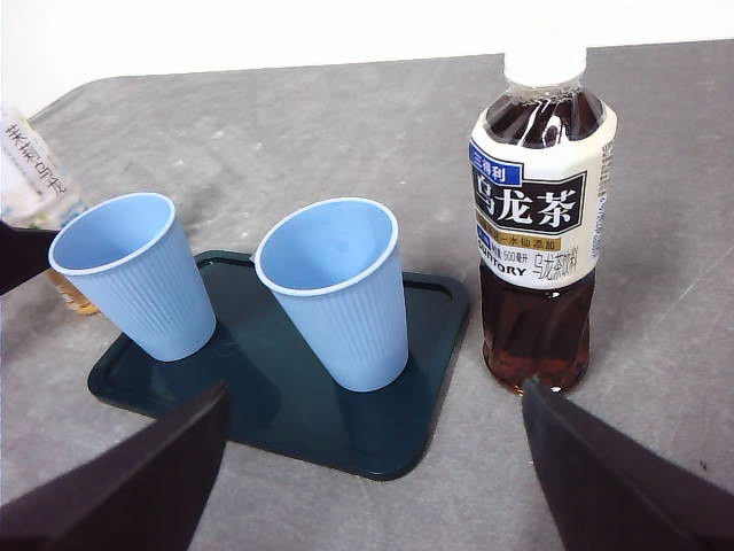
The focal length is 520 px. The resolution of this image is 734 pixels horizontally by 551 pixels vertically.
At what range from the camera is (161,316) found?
35.3 cm

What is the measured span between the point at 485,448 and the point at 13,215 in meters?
0.355

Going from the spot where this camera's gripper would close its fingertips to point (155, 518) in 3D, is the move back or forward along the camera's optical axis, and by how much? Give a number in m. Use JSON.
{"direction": "back", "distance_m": 0.035}

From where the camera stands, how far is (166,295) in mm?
347

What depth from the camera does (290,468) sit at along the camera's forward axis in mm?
310

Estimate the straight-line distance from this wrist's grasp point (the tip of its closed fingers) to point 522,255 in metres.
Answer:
0.133

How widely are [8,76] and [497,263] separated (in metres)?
1.039

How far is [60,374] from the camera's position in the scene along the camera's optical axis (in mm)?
402

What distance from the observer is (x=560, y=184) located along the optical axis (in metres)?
0.203

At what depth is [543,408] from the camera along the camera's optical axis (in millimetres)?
107

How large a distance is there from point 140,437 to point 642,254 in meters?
0.373

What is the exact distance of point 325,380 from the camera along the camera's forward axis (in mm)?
348

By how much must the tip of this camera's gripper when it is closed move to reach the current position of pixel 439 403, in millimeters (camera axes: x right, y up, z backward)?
(39, -51, -200)

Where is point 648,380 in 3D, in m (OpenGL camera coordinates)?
(0.161, -0.063, -0.308)

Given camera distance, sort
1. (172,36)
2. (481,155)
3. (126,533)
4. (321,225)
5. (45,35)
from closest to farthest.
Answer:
1. (126,533)
2. (481,155)
3. (321,225)
4. (172,36)
5. (45,35)

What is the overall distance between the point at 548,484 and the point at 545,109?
14.3cm

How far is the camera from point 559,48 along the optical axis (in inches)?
7.43

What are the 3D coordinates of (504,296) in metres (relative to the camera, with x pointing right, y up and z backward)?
(0.064, -0.012, -0.260)

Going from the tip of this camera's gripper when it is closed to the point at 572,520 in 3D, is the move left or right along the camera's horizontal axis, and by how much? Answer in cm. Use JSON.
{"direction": "right", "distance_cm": 3.6}

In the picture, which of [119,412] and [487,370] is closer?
[487,370]

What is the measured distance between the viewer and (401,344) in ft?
1.066

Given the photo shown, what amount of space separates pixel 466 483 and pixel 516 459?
31 millimetres

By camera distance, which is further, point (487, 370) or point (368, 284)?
point (487, 370)

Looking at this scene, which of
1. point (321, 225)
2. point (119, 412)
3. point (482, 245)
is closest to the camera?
point (482, 245)

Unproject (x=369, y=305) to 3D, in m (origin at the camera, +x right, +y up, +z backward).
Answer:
(-0.003, -0.017, -0.278)

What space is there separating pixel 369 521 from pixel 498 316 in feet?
0.429

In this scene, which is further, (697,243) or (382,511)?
(697,243)
